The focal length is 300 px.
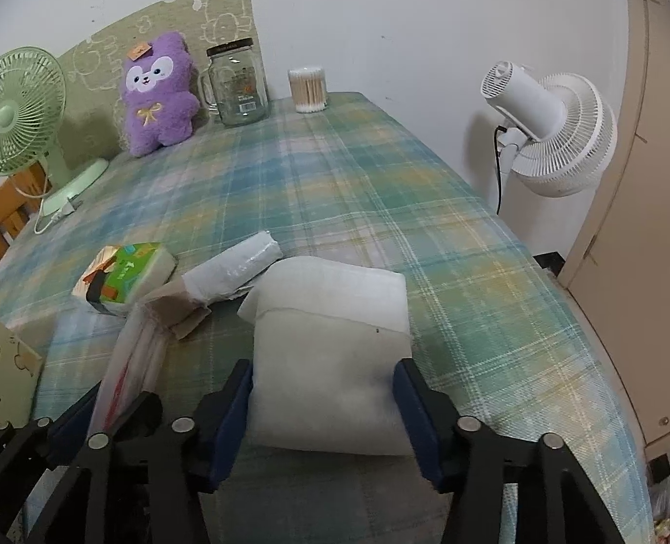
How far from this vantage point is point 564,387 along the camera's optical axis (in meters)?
0.109

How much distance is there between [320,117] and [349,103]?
3.53 inches

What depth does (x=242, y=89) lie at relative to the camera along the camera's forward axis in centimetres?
38.0

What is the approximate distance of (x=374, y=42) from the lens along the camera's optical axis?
1.467 ft

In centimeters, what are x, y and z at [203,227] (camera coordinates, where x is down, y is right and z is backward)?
(-3.7, -10.6, -22.4)

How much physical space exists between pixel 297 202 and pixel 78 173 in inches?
19.86

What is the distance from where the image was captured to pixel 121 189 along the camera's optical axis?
0.325 m

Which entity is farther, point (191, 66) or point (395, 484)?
point (191, 66)

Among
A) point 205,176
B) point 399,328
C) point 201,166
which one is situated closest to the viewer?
point 399,328

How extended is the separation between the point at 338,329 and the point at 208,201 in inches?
7.92

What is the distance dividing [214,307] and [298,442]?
0.098m

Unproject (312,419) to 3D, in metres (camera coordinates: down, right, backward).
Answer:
(0.052, -0.008, -0.097)

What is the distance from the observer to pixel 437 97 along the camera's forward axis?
54.4 centimetres

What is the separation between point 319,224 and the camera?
0.210 m

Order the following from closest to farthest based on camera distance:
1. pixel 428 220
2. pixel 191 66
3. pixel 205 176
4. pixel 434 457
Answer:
pixel 434 457, pixel 428 220, pixel 205 176, pixel 191 66

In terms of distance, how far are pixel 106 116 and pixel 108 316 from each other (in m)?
0.523

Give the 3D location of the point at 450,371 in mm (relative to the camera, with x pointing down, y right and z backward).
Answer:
(45, 54, -126)

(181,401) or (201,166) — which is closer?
(181,401)

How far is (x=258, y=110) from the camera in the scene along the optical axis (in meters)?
0.408

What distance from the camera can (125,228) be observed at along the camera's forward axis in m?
0.247

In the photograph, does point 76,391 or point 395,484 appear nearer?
point 395,484

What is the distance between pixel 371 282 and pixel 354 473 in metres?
0.084

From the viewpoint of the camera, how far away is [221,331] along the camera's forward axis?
0.153 metres
